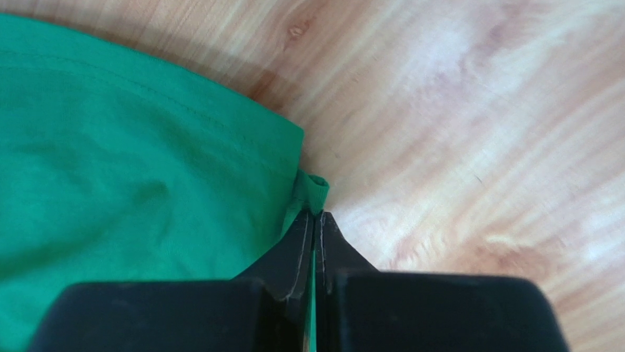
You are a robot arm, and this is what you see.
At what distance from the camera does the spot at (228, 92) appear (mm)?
135mm

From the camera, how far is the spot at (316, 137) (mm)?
143mm

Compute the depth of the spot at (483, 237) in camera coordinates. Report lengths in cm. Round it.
16cm

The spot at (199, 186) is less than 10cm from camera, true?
no

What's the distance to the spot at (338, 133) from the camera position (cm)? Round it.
14cm

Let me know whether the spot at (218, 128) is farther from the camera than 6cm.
yes

